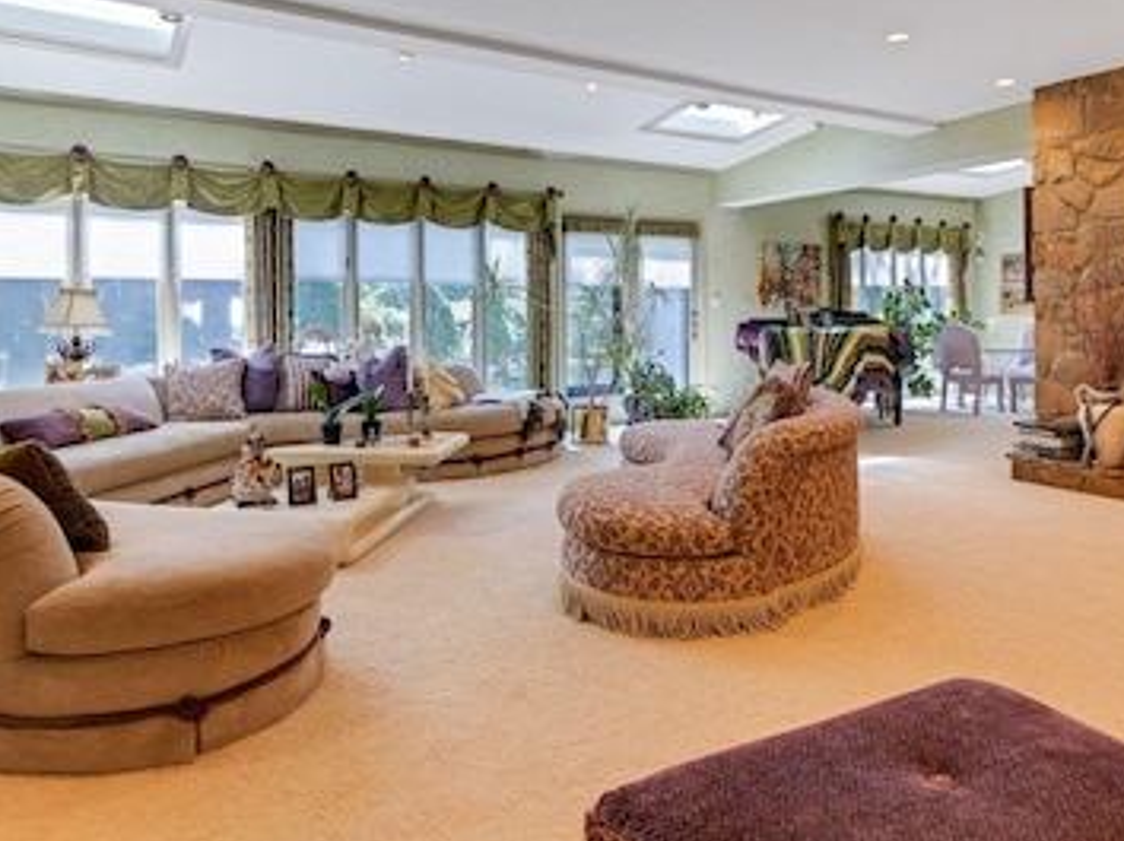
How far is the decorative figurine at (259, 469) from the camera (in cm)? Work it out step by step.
Edge pixels: (257, 431), (250, 507)
Actual span: about 37.1 cm
Span in pixels = sqrt((257 - 250)^2 + (507 - 431)^2) = 76 px
Focal length: about 840 px
Depth = focal length * actual span / span in pixels = 840 * 37.1 / 76 = 410.1 cm
